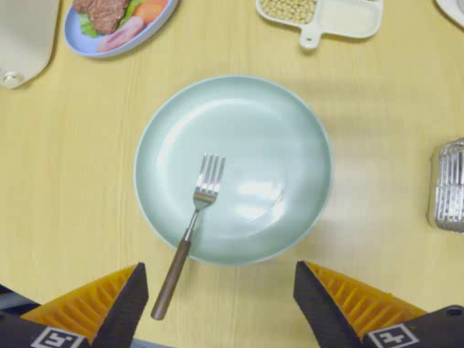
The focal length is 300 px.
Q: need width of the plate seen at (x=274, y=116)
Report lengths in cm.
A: approximately 20.0 centimetres
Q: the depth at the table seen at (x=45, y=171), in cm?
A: approximately 35.4 centimetres
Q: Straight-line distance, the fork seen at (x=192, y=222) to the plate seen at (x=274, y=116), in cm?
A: approximately 14.8 centimetres
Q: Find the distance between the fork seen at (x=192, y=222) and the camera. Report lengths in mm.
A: approximately 281 millimetres
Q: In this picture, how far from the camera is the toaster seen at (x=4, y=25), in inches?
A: approximately 11.2 inches
